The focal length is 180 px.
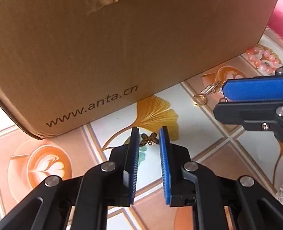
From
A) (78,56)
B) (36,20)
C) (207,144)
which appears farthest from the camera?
(207,144)

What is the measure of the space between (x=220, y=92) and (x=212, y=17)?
0.077m

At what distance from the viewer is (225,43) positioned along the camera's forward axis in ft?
0.522

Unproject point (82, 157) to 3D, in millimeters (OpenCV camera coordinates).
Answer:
(-45, 33, 133)

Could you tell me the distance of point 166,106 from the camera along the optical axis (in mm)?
159

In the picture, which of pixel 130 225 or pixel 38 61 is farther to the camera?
pixel 130 225

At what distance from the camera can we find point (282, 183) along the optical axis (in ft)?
0.381

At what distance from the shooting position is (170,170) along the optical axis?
8.3cm

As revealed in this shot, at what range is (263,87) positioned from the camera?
0.354 ft

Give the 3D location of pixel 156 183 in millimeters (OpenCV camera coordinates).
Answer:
(10, 49, 124)

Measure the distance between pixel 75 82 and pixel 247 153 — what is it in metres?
0.143

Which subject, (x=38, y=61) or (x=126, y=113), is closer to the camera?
(x=38, y=61)

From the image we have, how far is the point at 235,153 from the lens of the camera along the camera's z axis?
0.135 metres

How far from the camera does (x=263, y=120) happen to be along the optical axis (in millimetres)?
90

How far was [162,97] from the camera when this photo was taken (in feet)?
0.539

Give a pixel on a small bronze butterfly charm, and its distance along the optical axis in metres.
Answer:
[150, 139], 0.142 metres

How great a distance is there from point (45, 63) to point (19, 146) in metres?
0.093

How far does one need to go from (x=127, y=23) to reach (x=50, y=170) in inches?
4.64
